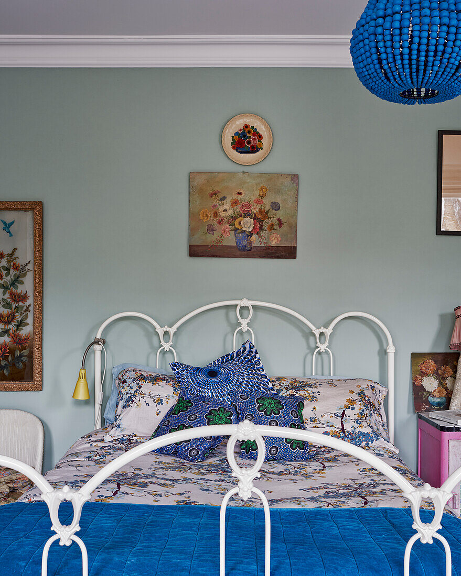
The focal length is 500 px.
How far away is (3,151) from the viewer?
9.11 feet

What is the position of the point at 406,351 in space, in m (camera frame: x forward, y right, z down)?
(2.75, 0.97, 0.35)

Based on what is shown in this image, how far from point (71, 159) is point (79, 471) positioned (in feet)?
5.61

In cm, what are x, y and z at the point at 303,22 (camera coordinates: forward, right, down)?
(251, 37, -134)

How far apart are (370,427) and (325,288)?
2.64 feet

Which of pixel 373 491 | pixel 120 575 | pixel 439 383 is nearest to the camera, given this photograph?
pixel 120 575

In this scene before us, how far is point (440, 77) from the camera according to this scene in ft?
4.40

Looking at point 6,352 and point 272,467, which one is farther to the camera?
point 6,352

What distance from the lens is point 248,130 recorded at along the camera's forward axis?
2738 millimetres

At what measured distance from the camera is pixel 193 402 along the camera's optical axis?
218cm

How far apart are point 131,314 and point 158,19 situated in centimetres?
152

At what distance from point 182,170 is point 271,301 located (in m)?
0.88

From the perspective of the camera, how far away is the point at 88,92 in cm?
277

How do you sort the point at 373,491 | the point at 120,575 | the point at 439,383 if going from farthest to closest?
1. the point at 439,383
2. the point at 373,491
3. the point at 120,575

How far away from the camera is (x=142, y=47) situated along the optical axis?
107 inches

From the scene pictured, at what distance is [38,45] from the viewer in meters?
2.74

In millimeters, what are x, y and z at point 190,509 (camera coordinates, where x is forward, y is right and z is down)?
(1412, -114, 628)

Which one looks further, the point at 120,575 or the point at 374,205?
the point at 374,205

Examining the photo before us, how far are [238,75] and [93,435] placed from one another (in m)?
2.03

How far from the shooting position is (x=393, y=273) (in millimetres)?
2766

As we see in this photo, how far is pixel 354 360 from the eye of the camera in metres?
2.76

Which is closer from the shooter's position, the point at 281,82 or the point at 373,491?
the point at 373,491

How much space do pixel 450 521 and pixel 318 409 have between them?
100 cm
